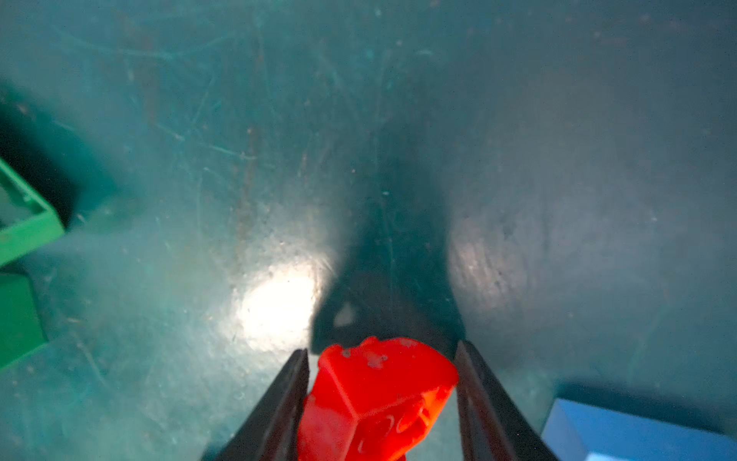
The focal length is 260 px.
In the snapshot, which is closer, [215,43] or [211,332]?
[215,43]

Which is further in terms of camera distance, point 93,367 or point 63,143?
point 93,367

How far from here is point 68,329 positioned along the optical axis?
4.39 inches

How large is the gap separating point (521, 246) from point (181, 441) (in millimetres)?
170

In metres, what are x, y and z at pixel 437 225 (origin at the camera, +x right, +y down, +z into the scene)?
(0.024, 0.003, 0.088)

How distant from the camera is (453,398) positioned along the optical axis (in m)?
0.103

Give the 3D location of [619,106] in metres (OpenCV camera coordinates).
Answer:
(0.074, -0.030, 0.076)

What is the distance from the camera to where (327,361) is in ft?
0.252

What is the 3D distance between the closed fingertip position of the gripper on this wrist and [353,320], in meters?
0.015

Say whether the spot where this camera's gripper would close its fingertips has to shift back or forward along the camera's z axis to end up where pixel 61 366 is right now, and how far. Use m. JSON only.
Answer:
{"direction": "forward", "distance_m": 0.022}

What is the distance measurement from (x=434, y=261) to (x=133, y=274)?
0.117m

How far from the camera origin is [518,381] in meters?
0.100

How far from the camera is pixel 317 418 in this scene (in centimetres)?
7.3

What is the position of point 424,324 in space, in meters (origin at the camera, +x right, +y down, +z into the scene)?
(0.021, 0.038, 0.097)

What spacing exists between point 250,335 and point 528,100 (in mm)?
127

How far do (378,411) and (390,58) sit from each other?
0.307 ft

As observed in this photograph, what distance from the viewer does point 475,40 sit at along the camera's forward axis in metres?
0.075

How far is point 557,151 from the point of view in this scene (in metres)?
0.080

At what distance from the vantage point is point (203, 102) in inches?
3.33

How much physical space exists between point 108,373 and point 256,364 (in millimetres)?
71

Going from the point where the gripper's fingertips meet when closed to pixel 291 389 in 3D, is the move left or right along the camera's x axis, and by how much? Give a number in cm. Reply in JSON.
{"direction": "left", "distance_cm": 2.2}

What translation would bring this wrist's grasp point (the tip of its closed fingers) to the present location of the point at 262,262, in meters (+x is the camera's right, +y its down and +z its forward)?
(-0.038, -0.034, 0.002)

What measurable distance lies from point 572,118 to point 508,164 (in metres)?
0.021

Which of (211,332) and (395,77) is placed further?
(211,332)

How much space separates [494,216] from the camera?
8.6 cm
